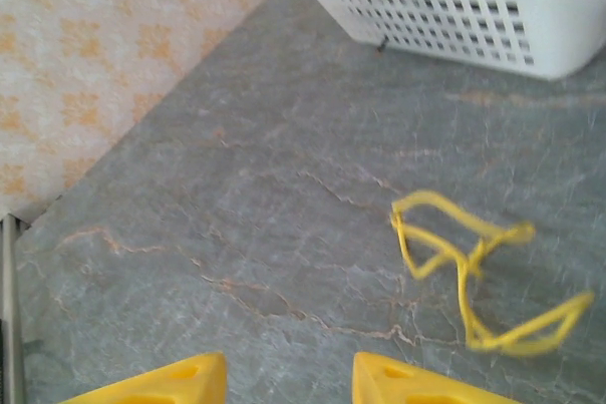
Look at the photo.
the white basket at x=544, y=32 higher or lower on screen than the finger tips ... higher
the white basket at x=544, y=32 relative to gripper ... 0.128 m right, then 0.074 m up, then 0.149 m forward
